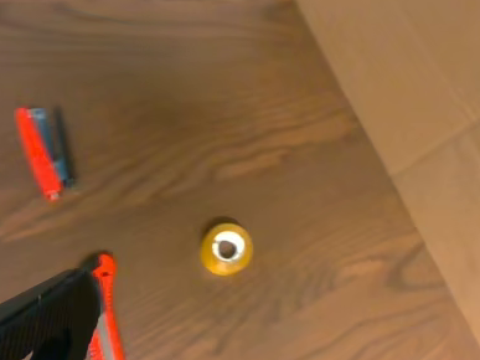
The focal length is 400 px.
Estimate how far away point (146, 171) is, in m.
0.465
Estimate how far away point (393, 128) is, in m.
0.610
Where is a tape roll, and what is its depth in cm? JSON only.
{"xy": [226, 246], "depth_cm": 46.5}
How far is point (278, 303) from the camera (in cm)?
46.5
